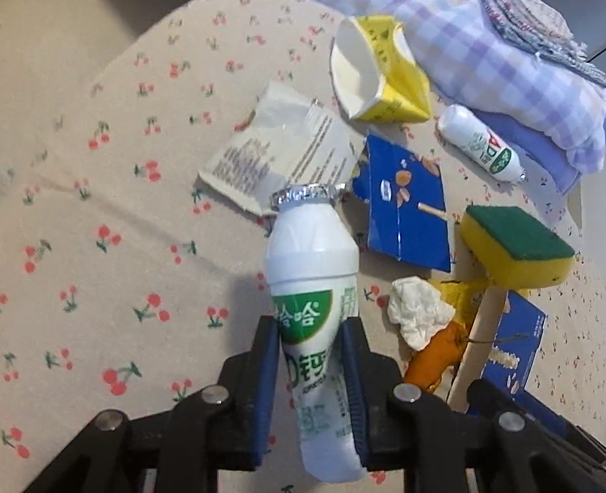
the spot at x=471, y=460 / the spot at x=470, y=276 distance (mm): 217
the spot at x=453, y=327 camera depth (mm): 198
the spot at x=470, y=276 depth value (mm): 255
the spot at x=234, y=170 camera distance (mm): 183
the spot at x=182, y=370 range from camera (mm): 145
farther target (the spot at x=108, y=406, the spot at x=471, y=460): spot at x=108, y=406
